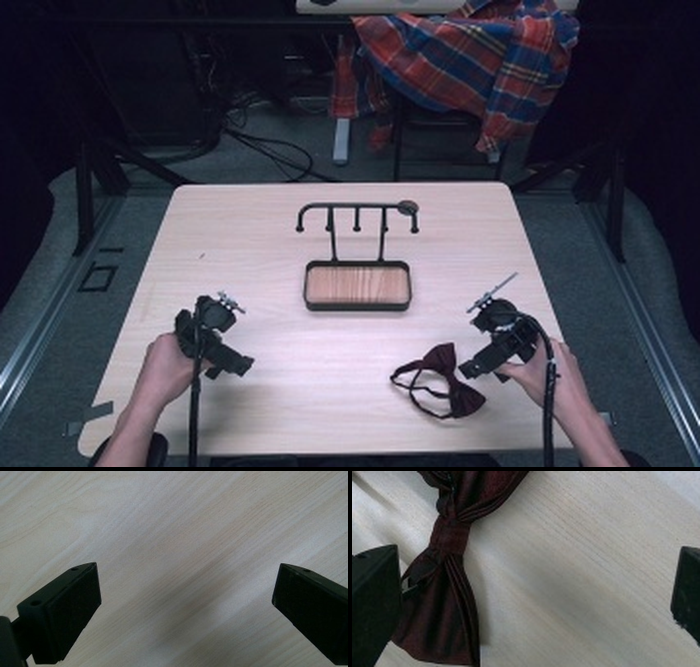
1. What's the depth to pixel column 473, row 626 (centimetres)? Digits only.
15.5
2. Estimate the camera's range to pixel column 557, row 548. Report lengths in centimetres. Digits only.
15.8
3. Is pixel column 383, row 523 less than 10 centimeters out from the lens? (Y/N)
N.
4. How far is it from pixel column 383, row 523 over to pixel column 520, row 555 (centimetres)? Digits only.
7.2
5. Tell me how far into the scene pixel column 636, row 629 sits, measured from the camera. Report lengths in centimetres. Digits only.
16.2
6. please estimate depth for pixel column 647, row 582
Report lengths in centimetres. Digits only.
15.8
